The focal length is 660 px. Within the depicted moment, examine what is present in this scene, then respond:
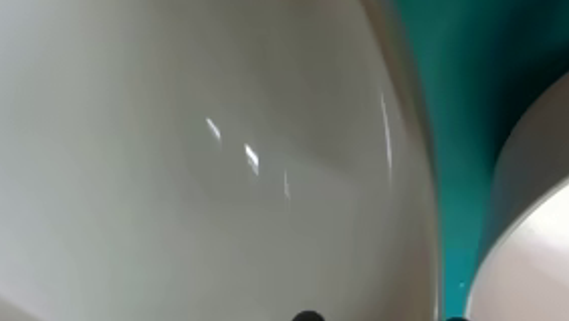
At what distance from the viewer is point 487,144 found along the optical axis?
0.546ft

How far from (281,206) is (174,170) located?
2.4cm

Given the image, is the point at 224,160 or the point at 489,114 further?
the point at 489,114

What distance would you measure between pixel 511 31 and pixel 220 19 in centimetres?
6.7

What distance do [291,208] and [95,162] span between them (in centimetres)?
4.2

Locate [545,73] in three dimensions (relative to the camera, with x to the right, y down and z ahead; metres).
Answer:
(0.063, -0.021, 0.150)

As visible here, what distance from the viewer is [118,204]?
0.457 ft

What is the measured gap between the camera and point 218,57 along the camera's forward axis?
128 mm

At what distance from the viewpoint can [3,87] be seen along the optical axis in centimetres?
13.9

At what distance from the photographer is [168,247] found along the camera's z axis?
0.14m

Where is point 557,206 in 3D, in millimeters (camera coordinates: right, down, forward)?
(76, 13, 174)

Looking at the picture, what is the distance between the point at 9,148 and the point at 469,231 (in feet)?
0.39

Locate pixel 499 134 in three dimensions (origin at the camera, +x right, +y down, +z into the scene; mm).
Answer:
(55, -7, 163)

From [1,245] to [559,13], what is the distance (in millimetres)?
130

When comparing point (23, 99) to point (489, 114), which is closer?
point (23, 99)

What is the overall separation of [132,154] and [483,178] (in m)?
0.09

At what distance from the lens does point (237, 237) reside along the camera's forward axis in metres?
0.13

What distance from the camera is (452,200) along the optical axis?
18.1 cm

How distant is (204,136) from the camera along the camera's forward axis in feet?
0.43

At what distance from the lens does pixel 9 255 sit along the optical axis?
0.15m
